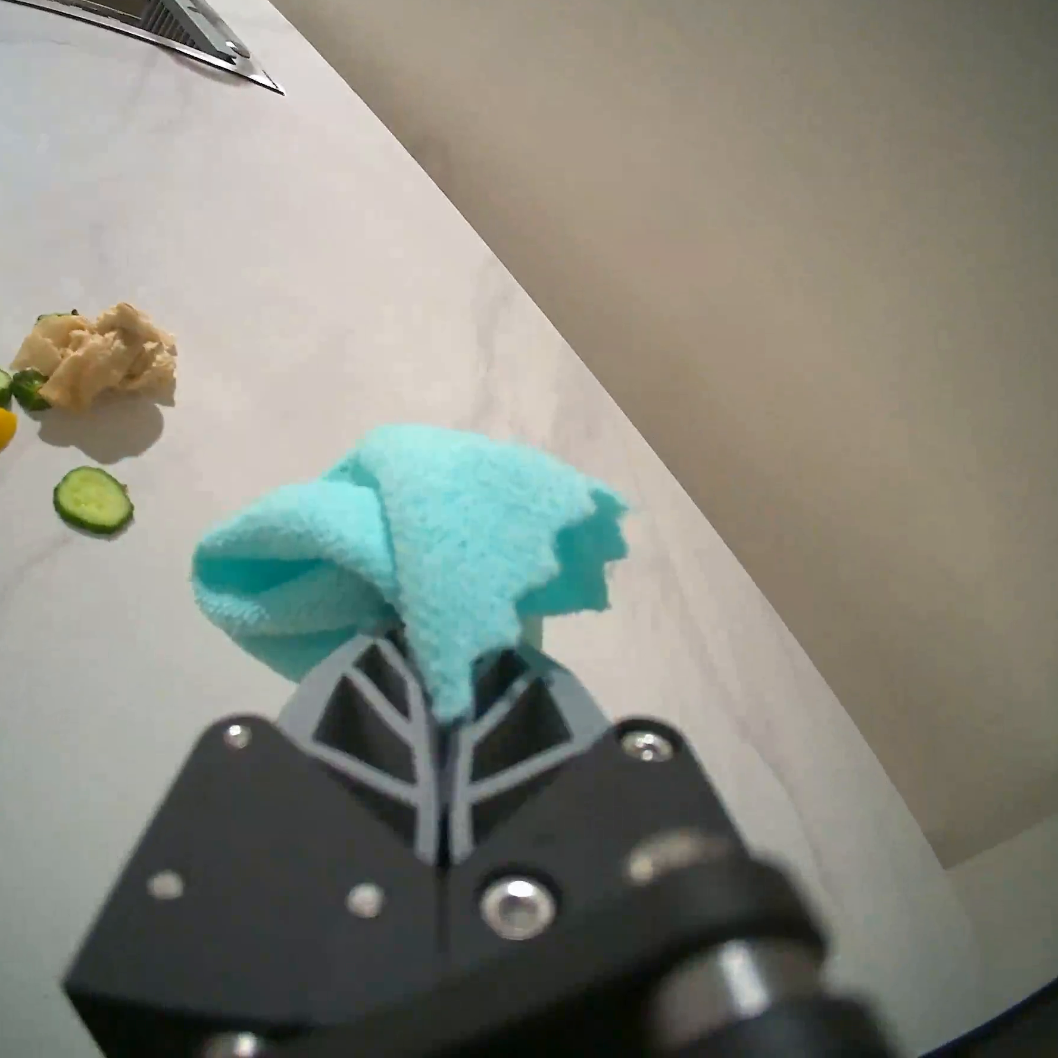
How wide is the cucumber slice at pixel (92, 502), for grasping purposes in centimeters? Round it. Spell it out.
three centimetres
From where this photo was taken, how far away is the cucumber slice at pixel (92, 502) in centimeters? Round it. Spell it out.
twenty-two centimetres
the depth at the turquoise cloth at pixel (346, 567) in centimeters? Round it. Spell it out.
eleven centimetres
